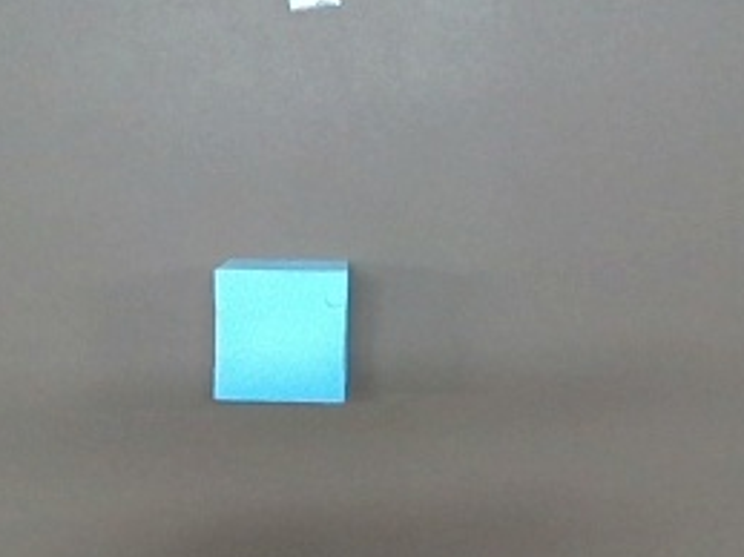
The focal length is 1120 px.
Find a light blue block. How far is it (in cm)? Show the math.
Pixel: (282, 337)
Opposite edges: (281, 265), (281, 403)
Apparent span = 403 - 265 = 138 px
True span ≈ 6.7 cm
Depth = focal length × true span / apparent span = 1120 × 6.7 / 138 = 54.4 cm
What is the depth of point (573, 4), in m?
0.54
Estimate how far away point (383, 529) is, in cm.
58.9
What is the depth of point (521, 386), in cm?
57.4
